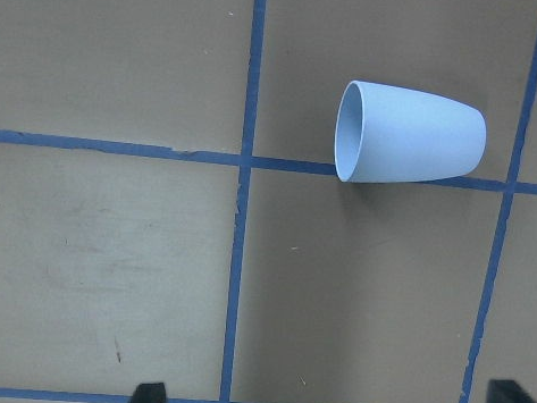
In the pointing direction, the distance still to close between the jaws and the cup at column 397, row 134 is 25.1 centimeters.
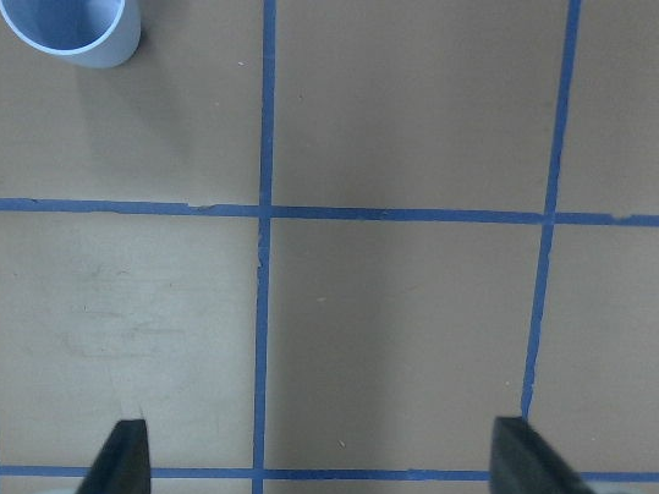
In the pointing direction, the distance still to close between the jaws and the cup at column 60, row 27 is 29.8 centimeters.
